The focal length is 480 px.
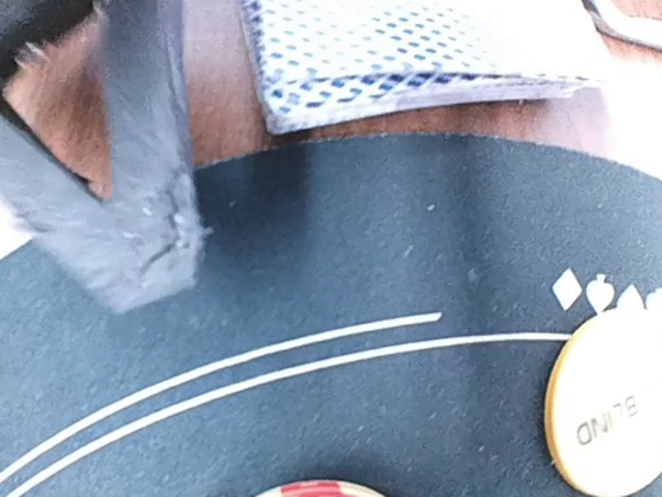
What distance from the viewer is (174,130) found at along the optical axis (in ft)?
0.202

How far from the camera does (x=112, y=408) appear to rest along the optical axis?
9.2 centimetres

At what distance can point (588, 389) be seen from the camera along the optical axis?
99 millimetres

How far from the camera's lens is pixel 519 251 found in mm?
109

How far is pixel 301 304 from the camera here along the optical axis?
0.101 metres

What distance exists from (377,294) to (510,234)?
0.036 meters

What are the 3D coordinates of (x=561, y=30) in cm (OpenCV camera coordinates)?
(5.5, -5.2, 9.6)

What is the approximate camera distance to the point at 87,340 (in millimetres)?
95

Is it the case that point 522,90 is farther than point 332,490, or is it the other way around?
point 522,90

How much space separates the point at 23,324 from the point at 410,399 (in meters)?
0.091

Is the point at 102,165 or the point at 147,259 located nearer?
the point at 147,259

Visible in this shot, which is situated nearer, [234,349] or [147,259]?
[147,259]

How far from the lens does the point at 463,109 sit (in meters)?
0.117

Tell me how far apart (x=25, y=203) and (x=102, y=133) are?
53 millimetres

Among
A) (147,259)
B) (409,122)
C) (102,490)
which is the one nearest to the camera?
(147,259)

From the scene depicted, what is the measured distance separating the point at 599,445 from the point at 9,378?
142 mm

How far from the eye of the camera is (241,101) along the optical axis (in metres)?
0.112

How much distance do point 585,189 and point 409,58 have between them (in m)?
0.063

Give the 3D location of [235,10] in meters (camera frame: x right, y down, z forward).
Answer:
(-0.026, -0.066, 0.119)

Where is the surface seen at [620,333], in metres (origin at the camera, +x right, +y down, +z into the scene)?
(0.073, 0.020, 0.103)

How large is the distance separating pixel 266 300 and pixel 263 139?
38mm

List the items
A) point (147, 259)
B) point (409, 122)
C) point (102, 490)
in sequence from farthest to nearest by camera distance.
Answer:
point (409, 122) → point (102, 490) → point (147, 259)

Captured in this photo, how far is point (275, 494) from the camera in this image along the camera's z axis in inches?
2.89
